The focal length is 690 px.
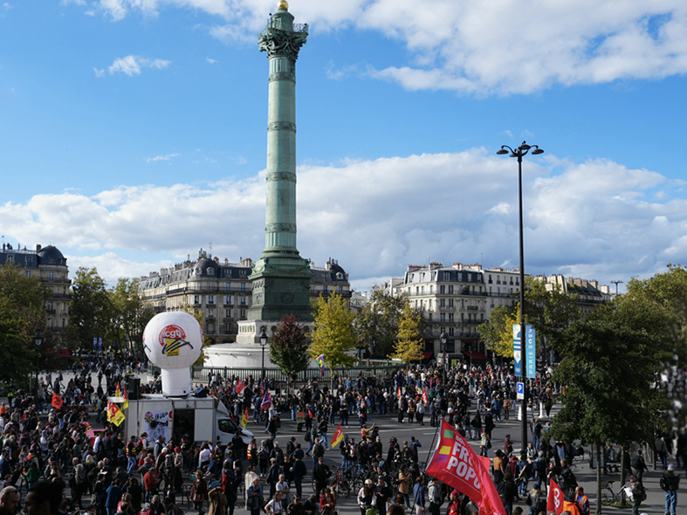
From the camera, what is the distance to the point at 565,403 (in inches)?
598

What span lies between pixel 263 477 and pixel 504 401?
656 inches

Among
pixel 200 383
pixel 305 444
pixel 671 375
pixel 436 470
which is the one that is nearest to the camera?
pixel 671 375

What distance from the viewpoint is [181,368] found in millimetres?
26957

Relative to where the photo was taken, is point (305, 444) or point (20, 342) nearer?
point (305, 444)

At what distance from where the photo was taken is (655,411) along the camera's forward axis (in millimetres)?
5754

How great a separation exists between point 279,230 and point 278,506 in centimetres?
4812

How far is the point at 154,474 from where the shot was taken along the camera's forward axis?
15.4 meters

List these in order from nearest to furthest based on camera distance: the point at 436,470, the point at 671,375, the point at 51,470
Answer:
the point at 671,375
the point at 436,470
the point at 51,470

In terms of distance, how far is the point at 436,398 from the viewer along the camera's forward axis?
33.9 m

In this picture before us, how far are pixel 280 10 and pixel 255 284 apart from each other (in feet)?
84.2

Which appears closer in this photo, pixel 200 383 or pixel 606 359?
pixel 606 359

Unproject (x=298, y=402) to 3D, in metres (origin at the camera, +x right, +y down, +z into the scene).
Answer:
(-2.06, 6.59, 31.25)

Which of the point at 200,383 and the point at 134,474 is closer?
the point at 134,474

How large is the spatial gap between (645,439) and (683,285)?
29.0 feet

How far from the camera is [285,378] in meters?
43.7

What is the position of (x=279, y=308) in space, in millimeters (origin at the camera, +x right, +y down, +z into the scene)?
(-5398, 4323, 58302)

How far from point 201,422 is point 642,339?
15.9m

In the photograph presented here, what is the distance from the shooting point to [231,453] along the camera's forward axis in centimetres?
1986

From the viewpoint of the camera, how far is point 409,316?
76.9 m

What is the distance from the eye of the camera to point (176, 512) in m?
13.5

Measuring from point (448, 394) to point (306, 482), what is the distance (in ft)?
49.1

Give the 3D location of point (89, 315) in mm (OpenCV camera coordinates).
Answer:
(-29184, 6664, 79105)
